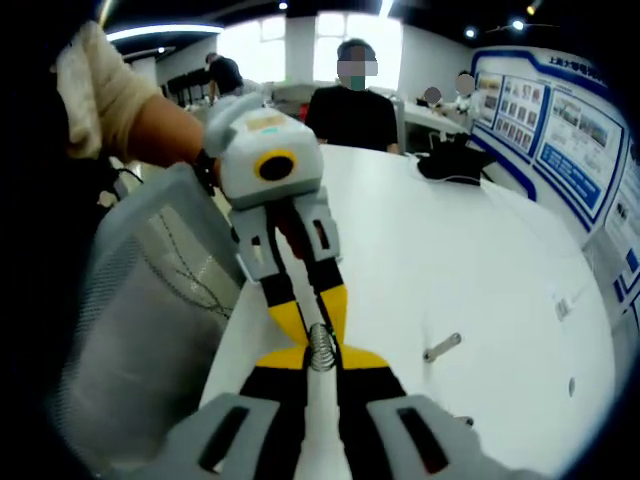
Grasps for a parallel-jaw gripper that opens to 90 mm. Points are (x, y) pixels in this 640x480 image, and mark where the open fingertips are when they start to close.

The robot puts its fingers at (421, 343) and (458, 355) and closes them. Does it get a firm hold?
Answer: Yes

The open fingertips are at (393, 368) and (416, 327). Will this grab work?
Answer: No

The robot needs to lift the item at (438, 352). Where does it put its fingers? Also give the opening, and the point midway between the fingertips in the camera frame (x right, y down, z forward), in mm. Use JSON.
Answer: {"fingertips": [[435, 334], [445, 363]], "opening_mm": 34, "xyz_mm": [119, 102, 171]}

